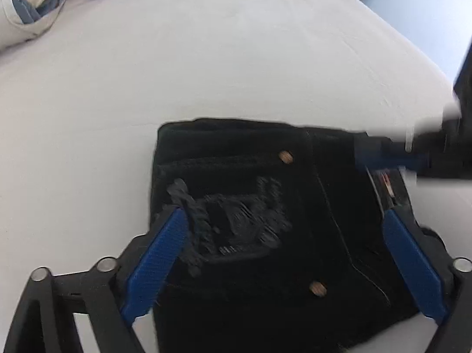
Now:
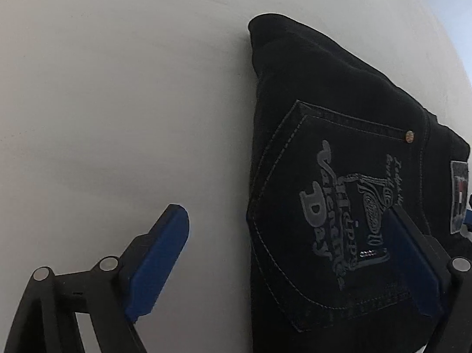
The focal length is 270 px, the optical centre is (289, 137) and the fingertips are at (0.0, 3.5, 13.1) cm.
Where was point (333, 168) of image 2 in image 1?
[191, 195]
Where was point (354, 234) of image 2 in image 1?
[212, 236]
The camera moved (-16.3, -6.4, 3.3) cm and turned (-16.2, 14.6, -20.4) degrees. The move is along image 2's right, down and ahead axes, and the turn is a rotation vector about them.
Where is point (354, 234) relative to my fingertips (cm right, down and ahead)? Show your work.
Match in image 1: (212, 236)
Lens distortion: too large to triangulate
Depth by eye ≈ 14.0 cm
Right of the camera ≈ 3.6 cm
Down from the camera ≈ 5.4 cm
Offset = (right, down, depth) − fingertips = (3.6, 5.4, 14.0) − (0.0, 3.5, 13.1) = (3.6, 1.9, 0.9) cm
If I closed now, would that point be between the fingertips? no
